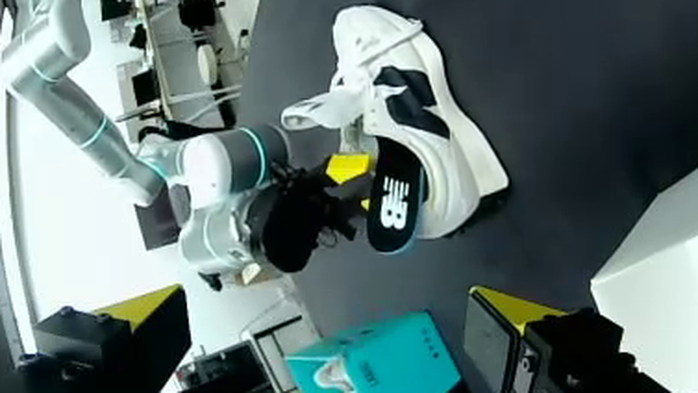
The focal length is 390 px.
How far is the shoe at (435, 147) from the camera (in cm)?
41.6
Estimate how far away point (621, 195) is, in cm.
25.3
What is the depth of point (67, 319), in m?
0.065
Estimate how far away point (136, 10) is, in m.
4.013
